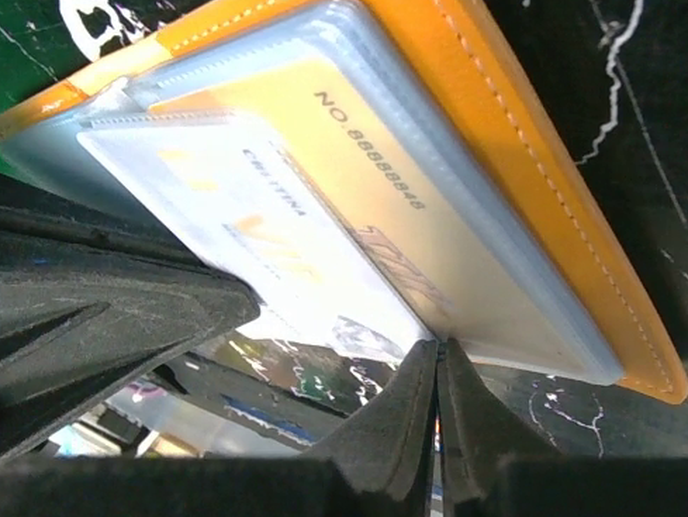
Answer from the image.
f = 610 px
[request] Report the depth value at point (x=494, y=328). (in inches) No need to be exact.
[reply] Maybe 5in.
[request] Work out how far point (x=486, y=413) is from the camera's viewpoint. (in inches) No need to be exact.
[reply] 4in.
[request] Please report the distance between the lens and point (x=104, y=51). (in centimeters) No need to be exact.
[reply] The camera is 13cm from point (x=104, y=51).
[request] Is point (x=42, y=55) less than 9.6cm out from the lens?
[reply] No
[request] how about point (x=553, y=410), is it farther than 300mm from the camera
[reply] No
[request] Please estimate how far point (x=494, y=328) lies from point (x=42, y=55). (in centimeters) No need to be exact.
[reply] Best guess: 11cm.
